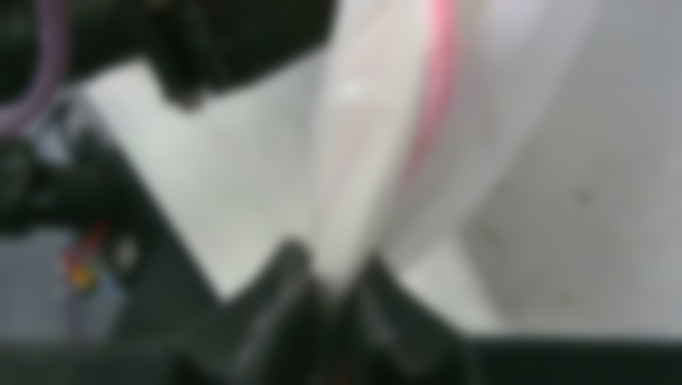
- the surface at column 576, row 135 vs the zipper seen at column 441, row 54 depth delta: 127mm
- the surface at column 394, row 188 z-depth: 105mm
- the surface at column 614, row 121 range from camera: 216mm
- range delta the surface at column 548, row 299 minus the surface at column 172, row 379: 189mm
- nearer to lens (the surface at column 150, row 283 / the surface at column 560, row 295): the surface at column 560, row 295
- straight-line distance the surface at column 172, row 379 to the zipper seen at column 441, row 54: 80mm
